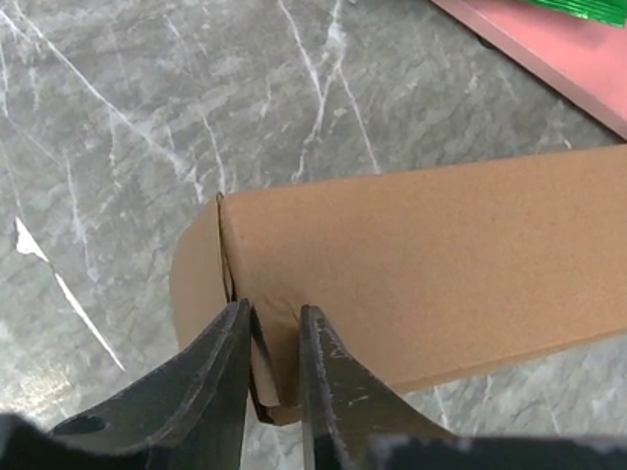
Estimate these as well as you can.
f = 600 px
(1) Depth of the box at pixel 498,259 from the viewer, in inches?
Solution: Around 6.8 in.
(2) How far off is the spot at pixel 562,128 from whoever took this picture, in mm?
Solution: About 439 mm from the camera.
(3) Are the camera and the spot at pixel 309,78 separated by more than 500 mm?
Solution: No.
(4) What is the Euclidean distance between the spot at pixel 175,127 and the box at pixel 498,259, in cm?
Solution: I get 23.6 cm.
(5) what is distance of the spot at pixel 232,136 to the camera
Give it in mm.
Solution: The spot at pixel 232,136 sits about 363 mm away.
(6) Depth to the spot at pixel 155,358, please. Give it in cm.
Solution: Roughly 32.1 cm.
